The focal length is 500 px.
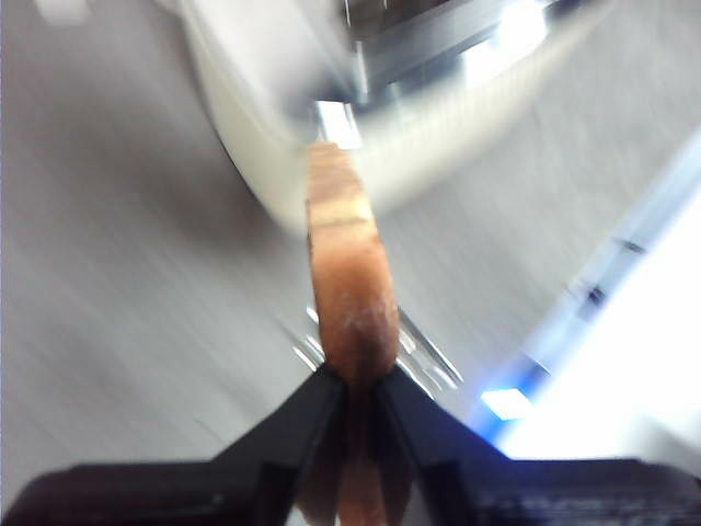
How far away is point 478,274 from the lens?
431 mm

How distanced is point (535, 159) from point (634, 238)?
118 millimetres

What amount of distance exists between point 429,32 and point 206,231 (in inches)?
9.45

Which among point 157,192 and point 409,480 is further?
point 157,192

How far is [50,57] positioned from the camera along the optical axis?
419mm

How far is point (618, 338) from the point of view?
17.31 inches

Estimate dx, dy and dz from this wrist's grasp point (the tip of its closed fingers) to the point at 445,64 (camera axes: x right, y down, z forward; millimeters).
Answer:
(44, -129, 122)

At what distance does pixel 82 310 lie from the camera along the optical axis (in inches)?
15.01

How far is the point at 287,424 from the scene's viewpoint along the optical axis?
90mm

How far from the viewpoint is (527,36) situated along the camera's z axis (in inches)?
10.54

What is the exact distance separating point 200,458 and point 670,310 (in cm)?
41.8

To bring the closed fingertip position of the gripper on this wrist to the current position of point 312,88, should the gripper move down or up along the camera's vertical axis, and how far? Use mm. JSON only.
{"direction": "up", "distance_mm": 112}

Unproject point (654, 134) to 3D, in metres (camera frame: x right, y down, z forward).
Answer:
(0.287, -0.126, 0.486)

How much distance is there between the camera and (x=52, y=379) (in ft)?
1.207

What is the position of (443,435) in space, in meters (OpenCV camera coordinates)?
(0.014, 0.030, 0.086)

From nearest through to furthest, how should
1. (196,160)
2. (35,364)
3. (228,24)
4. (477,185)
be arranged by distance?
(228,24)
(35,364)
(196,160)
(477,185)

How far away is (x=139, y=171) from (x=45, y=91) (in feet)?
0.341

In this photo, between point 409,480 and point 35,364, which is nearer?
point 409,480

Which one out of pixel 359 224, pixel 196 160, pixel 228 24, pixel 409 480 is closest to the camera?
pixel 409 480

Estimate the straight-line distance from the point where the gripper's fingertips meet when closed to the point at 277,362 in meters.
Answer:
0.273

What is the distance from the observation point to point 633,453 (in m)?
0.417

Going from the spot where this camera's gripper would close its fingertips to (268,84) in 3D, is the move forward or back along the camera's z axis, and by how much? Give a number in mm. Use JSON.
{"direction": "forward", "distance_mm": 107}

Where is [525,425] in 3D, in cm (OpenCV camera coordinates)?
(13.7, 13.3, 41.1)

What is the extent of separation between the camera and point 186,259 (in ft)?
1.314

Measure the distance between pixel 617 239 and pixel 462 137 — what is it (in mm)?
190

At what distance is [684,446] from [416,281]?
10.55 inches
